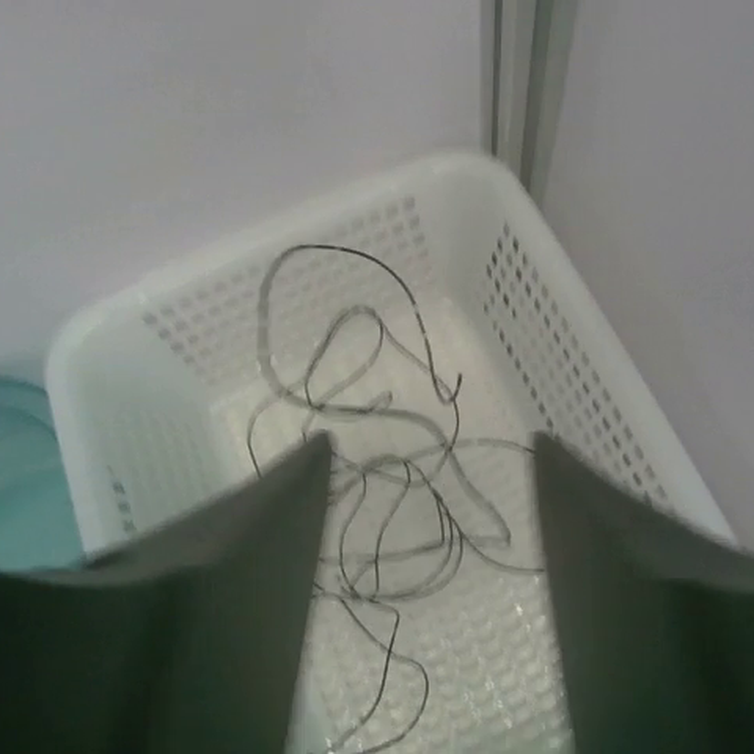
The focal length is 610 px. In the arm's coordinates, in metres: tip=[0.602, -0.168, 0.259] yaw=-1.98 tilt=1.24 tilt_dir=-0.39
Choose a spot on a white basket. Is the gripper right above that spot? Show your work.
White basket: pixel (154, 380)
Spot straight below the gripper: (462, 550)
Offset right in the picture ≈ -0.173 m
Offset up in the picture ≈ 0.091 m
Picture right, in the arm's axes = (cos(yaw), sin(yaw)) = (cos(-1.98), sin(-1.98)) = (-0.398, -0.917)
Picture up, in the arm's axes = (-sin(yaw), cos(yaw)) = (0.917, -0.398)
Move = offset right × picture right + offset up × picture up = -0.173 × (-0.398, -0.917) + 0.091 × (0.917, -0.398) = (0.152, 0.122) m
Goal = tip + move = (0.602, -0.168) + (0.152, 0.122) = (0.754, -0.046) m
Distance to move = √(0.152² + 0.122²) = 0.195 m
Lined up (within 0.02 m)? 0.195 ≥ 0.02, so no
